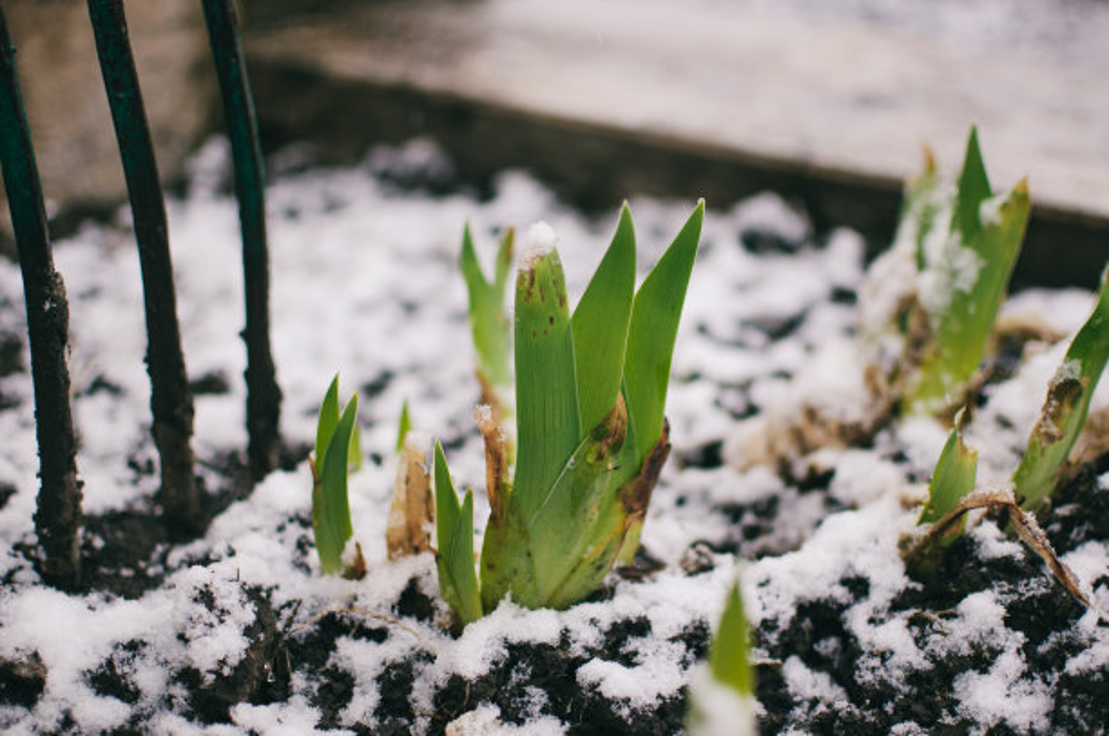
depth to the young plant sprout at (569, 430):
308 mm.
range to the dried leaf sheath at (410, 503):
347 mm.
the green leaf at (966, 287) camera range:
387 mm.
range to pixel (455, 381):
496 mm.
